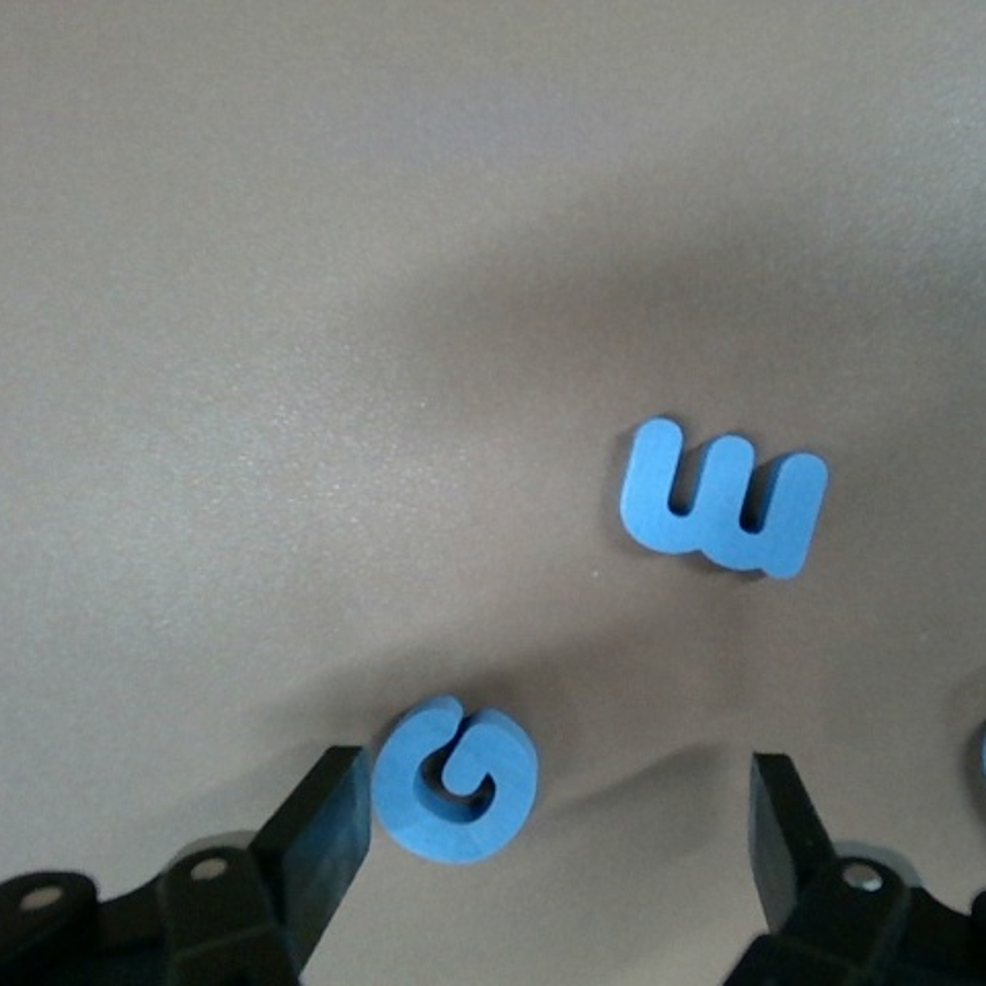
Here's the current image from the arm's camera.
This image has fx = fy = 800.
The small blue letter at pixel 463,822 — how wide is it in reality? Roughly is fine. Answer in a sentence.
It measures about 31 millimeters.
